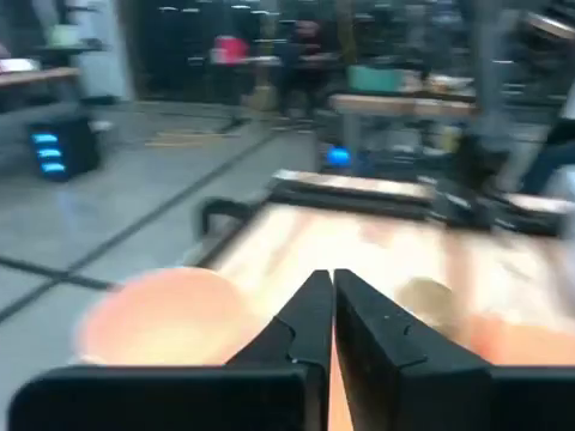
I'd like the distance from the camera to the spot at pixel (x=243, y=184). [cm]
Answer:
Around 310 cm.
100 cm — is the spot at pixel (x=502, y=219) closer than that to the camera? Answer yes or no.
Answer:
yes
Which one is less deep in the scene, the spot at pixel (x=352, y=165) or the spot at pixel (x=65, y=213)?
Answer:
The spot at pixel (x=352, y=165), I think.
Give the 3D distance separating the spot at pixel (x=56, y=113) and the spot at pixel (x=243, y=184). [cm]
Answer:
The distance is about 171 cm.
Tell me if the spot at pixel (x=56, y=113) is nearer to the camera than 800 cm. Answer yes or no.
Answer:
yes
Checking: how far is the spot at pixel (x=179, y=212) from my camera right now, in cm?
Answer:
Roughly 277 cm.
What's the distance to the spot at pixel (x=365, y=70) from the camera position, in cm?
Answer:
About 208 cm from the camera.
